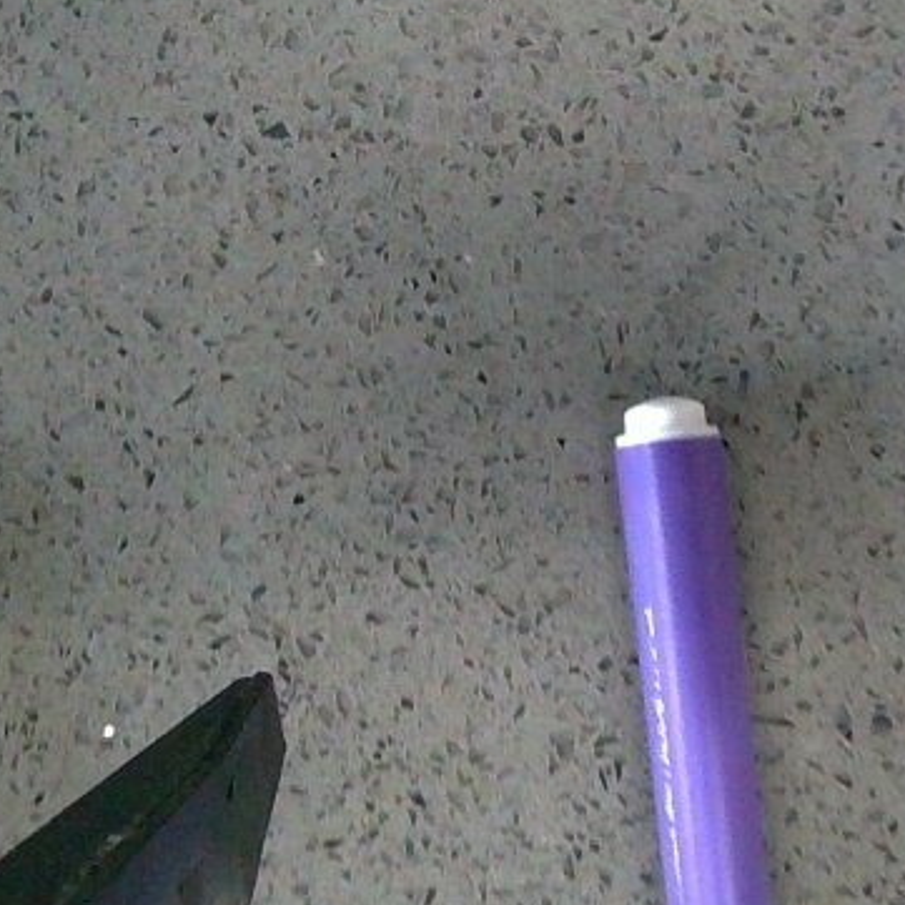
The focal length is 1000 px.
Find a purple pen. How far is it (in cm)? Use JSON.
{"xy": [670, 455], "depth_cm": 14.1}
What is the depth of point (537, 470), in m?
0.153
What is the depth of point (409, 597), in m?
0.154
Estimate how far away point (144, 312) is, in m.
0.154
